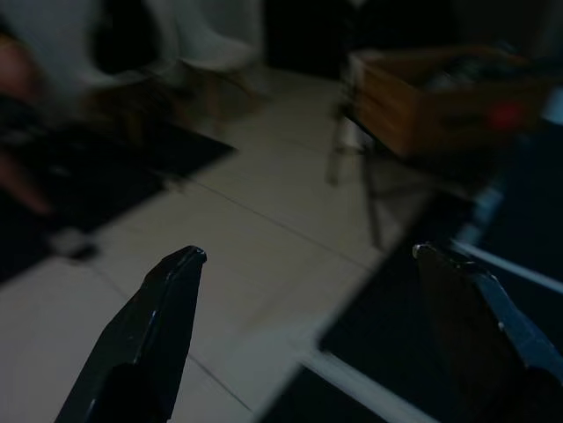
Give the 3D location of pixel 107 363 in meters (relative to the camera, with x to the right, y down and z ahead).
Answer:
(-0.032, 0.028, 0.065)

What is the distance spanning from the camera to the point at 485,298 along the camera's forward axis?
76 millimetres

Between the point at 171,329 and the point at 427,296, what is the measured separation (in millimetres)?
68

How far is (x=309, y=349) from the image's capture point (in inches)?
39.54

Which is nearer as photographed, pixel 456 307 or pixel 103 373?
pixel 103 373

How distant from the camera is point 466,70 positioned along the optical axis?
1.004 meters

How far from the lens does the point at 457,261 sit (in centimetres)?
8.9

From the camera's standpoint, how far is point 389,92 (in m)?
0.951

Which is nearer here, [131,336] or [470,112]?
[131,336]

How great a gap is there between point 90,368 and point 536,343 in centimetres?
8.2

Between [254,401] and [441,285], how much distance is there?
948mm

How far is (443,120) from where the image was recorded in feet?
3.011

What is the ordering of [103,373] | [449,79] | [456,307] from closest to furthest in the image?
[103,373] → [456,307] → [449,79]

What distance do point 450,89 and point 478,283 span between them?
0.920 metres

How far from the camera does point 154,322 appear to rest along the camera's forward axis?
0.073 m

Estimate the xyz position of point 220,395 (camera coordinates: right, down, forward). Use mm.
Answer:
(-170, 476, 931)

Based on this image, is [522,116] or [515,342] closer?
[515,342]

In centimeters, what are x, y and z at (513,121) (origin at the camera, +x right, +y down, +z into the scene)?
(61.1, -23.8, 97.8)

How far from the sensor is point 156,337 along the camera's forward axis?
0.236ft

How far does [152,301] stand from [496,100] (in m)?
1.056

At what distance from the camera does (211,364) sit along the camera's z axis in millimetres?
992

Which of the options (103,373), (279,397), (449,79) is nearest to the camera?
(103,373)
